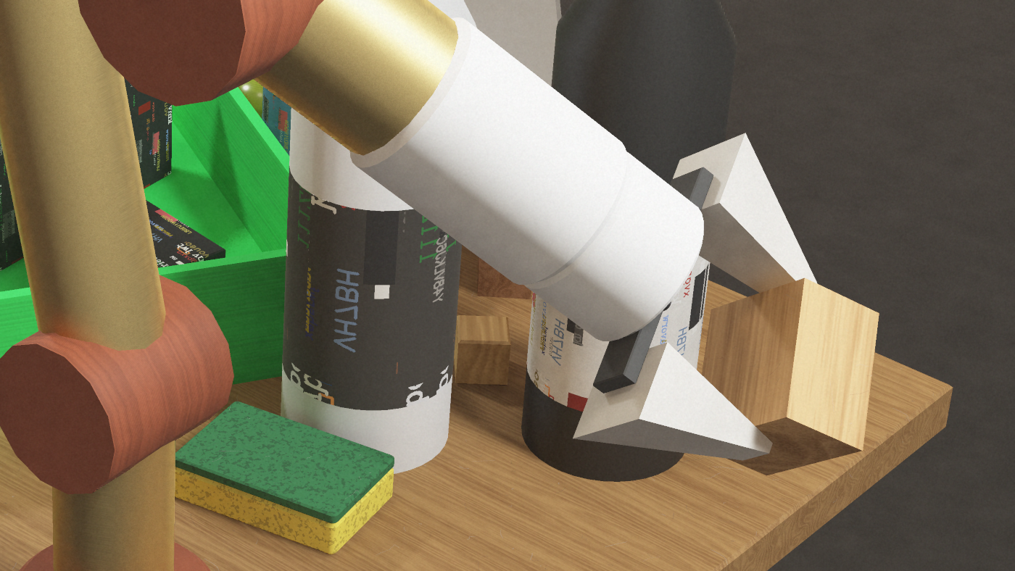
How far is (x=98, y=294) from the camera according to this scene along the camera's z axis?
1.155 meters

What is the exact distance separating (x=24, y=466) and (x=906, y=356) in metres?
2.006

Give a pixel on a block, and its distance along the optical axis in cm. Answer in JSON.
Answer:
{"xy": [481, 350], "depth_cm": 147.5}

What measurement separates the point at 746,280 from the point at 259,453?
44.3 centimetres

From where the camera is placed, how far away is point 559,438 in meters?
1.413

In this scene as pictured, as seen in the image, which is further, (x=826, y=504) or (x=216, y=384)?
(x=826, y=504)

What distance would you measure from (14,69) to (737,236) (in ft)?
1.068

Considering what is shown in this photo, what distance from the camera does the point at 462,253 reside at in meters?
1.608

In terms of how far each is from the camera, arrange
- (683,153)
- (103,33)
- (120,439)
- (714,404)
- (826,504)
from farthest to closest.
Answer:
(826,504), (683,153), (120,439), (714,404), (103,33)

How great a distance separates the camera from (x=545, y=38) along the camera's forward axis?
2.878m

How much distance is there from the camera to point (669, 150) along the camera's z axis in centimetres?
132.1

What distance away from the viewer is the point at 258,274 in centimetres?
144.1

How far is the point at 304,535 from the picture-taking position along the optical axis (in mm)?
1345

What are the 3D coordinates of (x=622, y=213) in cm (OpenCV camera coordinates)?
(3.8, -2.4, 91.3)

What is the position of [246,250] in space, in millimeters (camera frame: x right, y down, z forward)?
(-150, -20, 1587)

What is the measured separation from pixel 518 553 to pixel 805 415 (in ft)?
1.417

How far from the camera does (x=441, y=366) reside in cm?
139.7

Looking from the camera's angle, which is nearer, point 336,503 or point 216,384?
point 216,384
